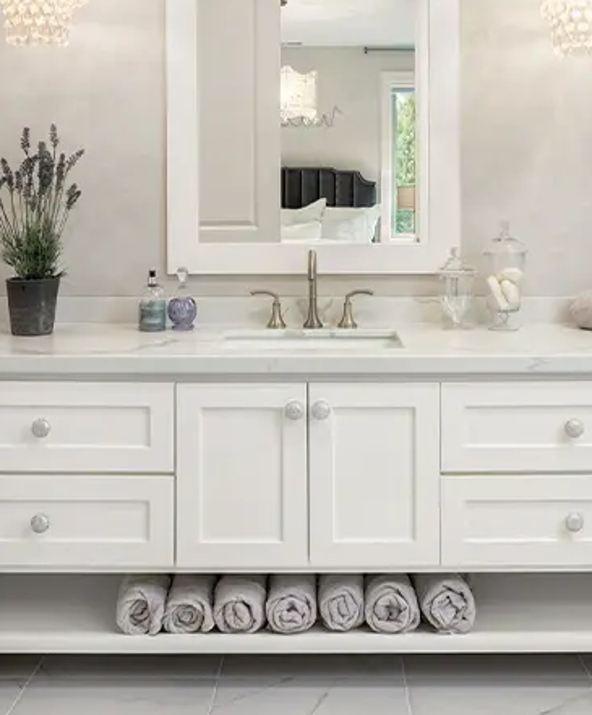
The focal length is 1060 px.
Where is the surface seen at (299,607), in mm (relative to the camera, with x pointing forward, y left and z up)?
(2213, -7, -515)

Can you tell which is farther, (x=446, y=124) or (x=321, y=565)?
(x=446, y=124)

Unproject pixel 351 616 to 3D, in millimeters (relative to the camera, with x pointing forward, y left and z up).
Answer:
(2219, -114, -536)

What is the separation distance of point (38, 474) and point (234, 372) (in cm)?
46

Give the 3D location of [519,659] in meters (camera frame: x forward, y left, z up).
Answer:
(2.41, -0.50, -0.68)

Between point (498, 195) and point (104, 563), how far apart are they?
4.39 ft

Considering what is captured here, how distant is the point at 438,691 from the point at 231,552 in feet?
1.74

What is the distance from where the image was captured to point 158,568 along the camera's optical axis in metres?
2.20

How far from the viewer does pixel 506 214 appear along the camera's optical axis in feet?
8.88

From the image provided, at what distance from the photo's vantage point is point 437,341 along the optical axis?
2.36 m

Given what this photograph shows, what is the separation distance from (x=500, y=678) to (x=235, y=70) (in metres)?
1.58

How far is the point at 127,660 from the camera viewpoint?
2.41m

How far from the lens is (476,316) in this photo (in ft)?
9.01

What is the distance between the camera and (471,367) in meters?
2.14

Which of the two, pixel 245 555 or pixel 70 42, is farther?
pixel 70 42

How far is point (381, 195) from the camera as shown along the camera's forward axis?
8.80ft

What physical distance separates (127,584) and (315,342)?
72 centimetres

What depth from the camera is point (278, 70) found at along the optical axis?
2.64m

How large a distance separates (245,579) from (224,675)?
0.22 meters

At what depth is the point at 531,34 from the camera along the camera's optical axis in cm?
266

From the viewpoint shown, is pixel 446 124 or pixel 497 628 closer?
pixel 497 628
